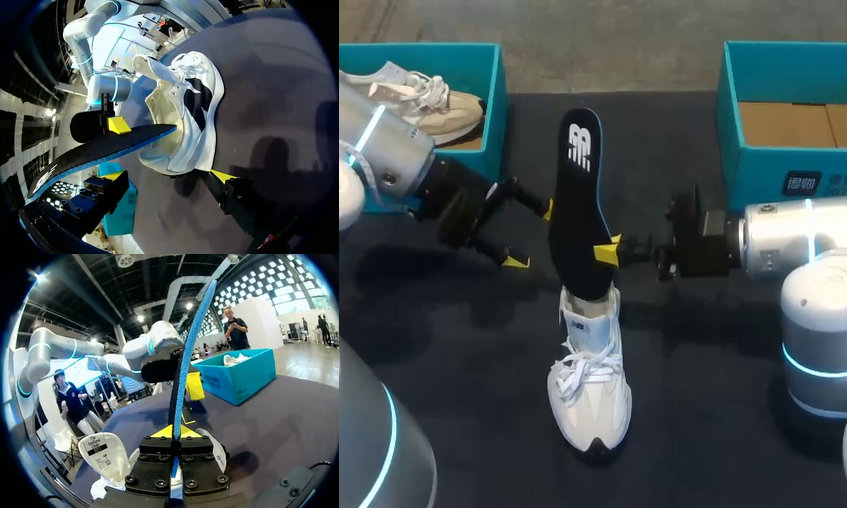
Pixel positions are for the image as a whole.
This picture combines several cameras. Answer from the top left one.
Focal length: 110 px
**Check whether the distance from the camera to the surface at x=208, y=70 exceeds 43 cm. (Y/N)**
N

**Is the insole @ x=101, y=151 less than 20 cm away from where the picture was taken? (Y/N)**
Y

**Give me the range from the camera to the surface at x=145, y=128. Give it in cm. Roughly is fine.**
I'd say 16 cm.

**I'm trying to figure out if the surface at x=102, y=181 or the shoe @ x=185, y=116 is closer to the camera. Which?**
The surface at x=102, y=181 is nearer the lens.

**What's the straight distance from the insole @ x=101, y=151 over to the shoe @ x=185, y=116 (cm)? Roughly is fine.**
Just about 12 cm.

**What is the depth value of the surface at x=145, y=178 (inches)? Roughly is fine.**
I'd say 14 in.

